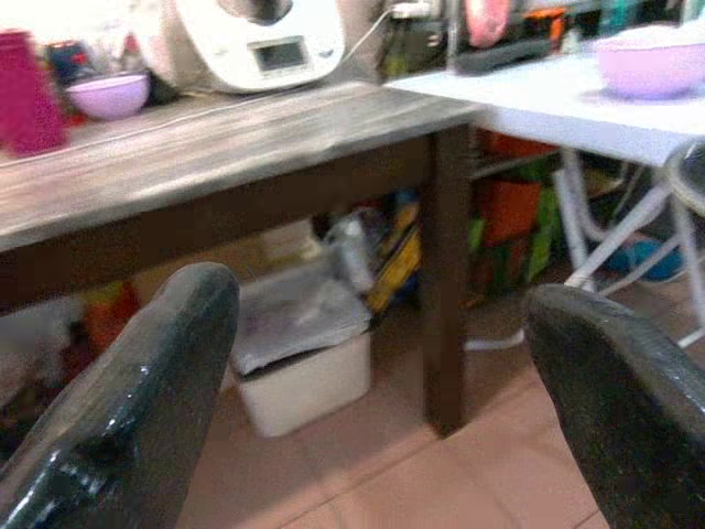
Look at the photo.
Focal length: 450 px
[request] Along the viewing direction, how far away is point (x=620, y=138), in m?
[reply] About 0.50 meters
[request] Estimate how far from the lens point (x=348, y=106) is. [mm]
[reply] About 701 millimeters
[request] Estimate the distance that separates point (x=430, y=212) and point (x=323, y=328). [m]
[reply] About 0.37 meters
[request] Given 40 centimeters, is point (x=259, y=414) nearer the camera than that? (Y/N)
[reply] N
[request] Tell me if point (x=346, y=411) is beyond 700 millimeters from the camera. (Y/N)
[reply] Y
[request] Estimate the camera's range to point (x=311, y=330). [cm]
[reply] About 95 centimeters
